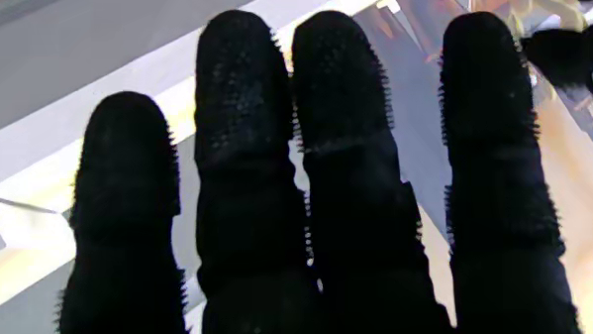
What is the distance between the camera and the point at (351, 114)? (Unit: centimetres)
9.6 cm

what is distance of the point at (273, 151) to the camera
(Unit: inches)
3.9 in

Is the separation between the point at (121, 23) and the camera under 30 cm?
no

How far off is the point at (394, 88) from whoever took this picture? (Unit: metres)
0.458 m

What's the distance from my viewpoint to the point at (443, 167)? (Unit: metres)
0.456 m

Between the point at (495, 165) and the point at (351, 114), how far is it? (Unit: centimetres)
2.8 cm

